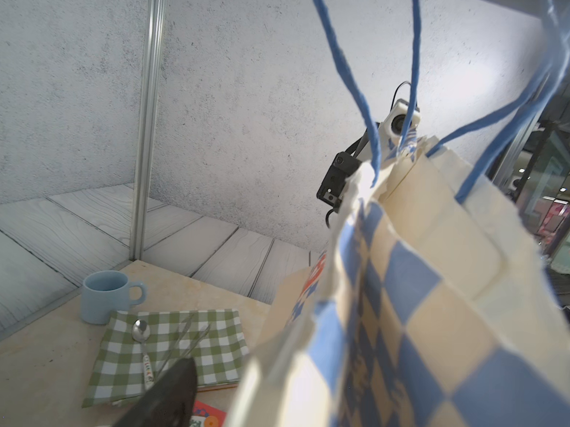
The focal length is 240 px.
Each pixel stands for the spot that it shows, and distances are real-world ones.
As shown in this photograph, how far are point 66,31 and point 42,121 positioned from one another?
0.169 m

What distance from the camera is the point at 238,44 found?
0.687 meters

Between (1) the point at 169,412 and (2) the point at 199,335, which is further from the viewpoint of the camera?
(2) the point at 199,335

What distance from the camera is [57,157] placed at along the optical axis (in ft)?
1.781

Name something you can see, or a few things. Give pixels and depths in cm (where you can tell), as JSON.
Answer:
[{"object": "spoon", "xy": [141, 332], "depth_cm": 55.0}, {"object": "paper", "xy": [422, 296]}]

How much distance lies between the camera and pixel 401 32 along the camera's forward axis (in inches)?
25.22

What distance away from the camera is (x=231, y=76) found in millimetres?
709

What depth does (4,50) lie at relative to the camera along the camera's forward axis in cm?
41.8

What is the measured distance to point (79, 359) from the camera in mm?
478

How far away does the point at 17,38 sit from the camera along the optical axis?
1.409 feet

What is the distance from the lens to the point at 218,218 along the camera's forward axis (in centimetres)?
81.9

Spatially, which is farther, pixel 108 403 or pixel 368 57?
pixel 368 57

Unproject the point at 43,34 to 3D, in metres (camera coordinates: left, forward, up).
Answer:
(0.435, 0.462, 0.303)

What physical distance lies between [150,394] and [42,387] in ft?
1.858

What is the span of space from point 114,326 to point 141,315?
6.2cm

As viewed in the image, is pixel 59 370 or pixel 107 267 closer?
pixel 59 370

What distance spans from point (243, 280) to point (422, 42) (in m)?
0.833

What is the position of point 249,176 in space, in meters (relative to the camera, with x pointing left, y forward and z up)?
(0.109, 0.774, 0.106)
